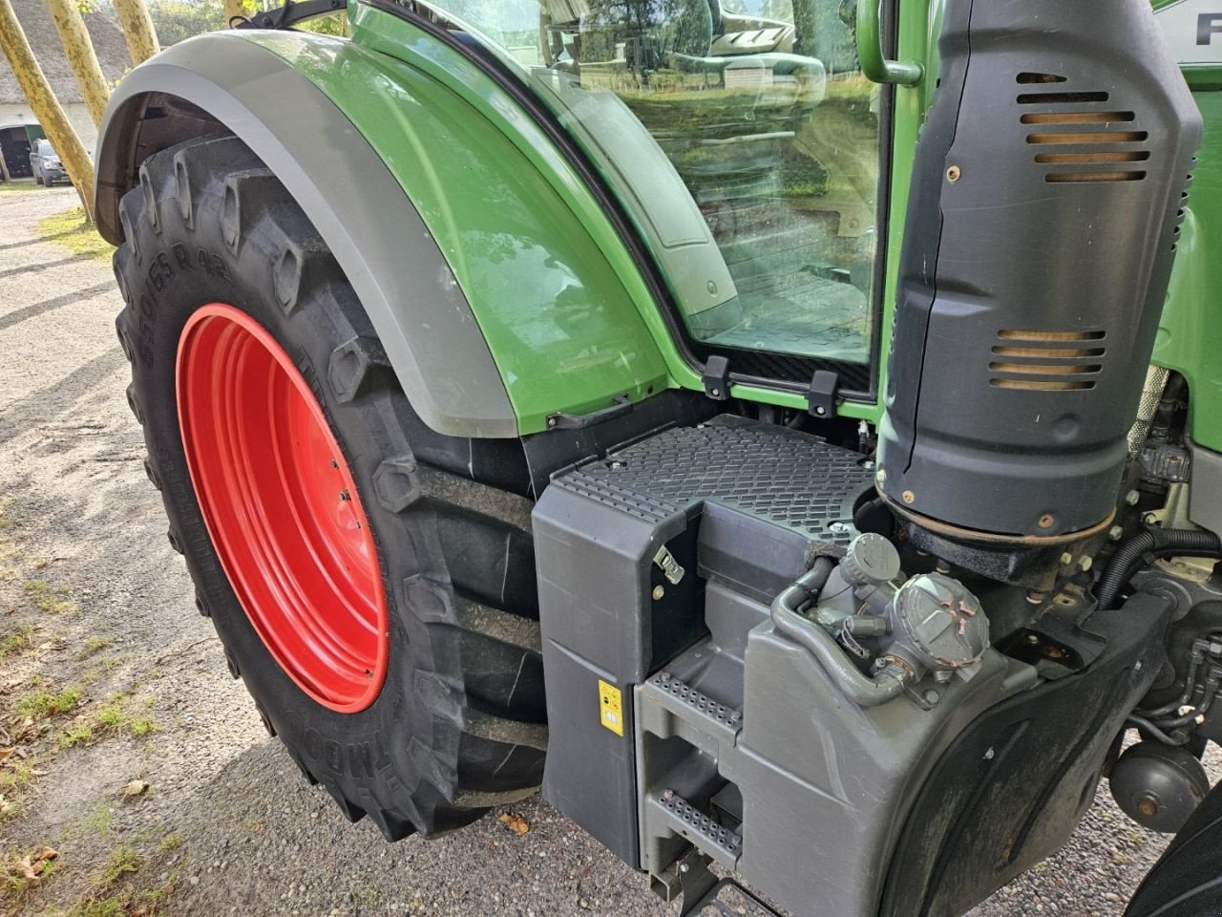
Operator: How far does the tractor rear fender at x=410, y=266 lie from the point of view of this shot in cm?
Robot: 209 centimetres
